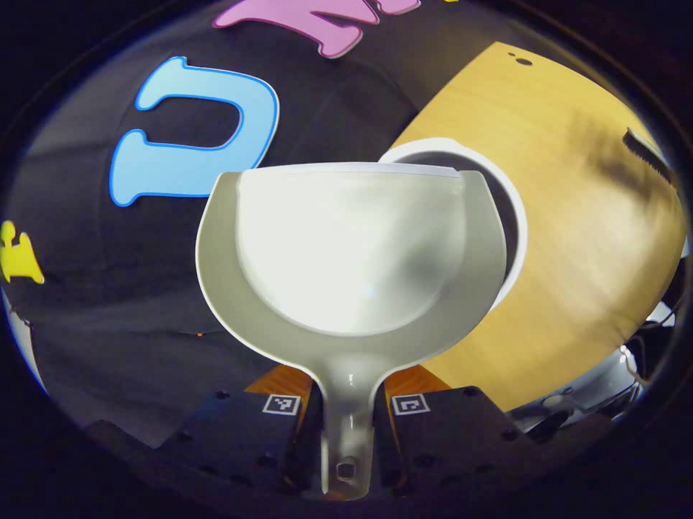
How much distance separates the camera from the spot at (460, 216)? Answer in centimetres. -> 14 cm
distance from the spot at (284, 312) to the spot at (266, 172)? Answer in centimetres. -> 10 cm
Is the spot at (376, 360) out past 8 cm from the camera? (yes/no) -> yes
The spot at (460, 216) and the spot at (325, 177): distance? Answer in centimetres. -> 9 cm
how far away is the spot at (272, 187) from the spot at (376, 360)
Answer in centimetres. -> 13 cm
